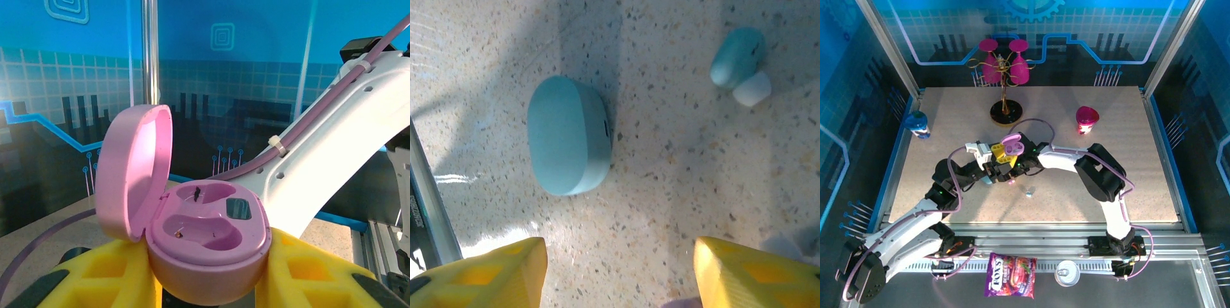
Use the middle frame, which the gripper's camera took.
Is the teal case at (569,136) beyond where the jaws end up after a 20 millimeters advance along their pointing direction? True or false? True.
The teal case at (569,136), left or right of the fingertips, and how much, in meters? 0.023 meters left.
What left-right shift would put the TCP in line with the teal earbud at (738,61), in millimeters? 41 millimeters right.
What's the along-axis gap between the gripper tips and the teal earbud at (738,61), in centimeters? 2.3 centimeters.
